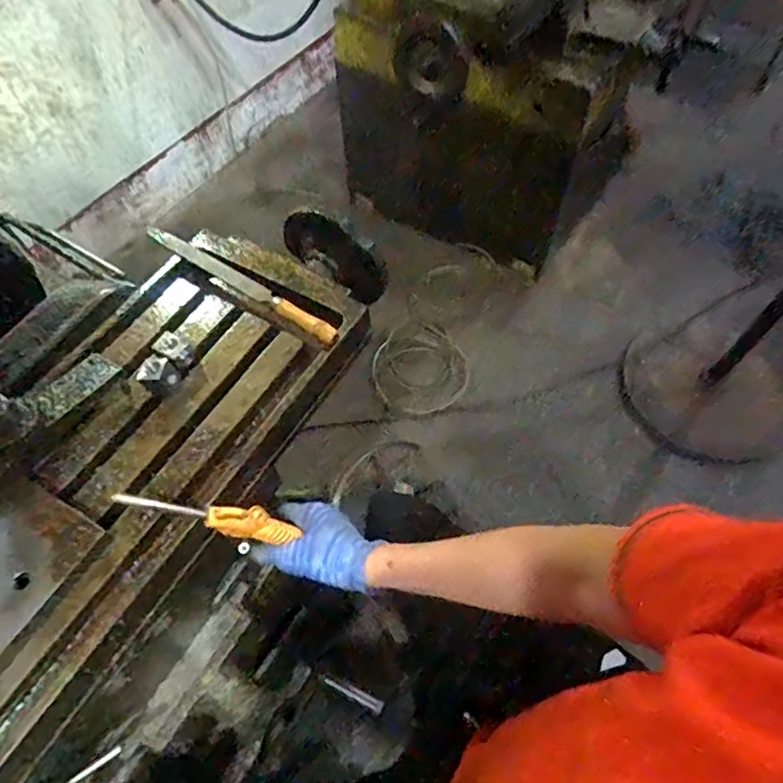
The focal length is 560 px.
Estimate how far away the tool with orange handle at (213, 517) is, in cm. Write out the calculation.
Edges: (113, 501), (301, 531)
Physical size ≈ 16.7 cm
Size in the image = √((301 − 113)² + (531 − 501)²) = 190 px
Distance = focal length × physical size / size in the image = 560 × 16.7 / 190 = 49.2 cm
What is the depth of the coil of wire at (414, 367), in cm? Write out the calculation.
Edges: (371, 368), (469, 368)
Physical size ≈ 26.9 cm
Size in the image = 469 − 371 = 98 px
Distance = focal length × physical size / size in the image = 560 × 26.9 / 98 = 153.7 cm
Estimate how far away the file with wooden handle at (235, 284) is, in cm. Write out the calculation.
Edges: (146, 233), (334, 344)
Physical size ≈ 24.5 cm
Size in the image = √((334 − 146)² + (344 − 233)²) = 218 px
Distance = focal length × physical size / size in the image = 560 × 24.5 / 218 = 62.9 cm
